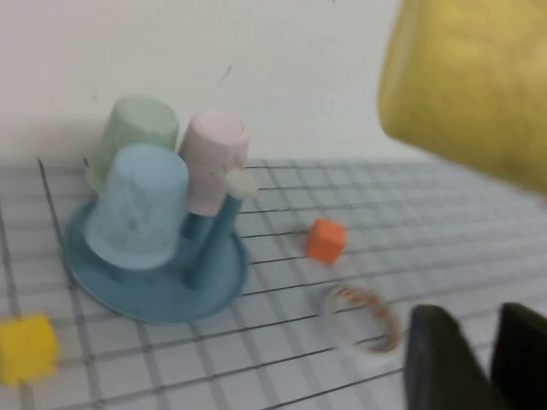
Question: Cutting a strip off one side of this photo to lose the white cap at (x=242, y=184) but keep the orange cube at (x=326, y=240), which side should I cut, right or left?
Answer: left

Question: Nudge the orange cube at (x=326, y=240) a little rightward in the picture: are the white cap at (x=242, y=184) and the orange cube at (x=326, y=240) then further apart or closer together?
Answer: further apart

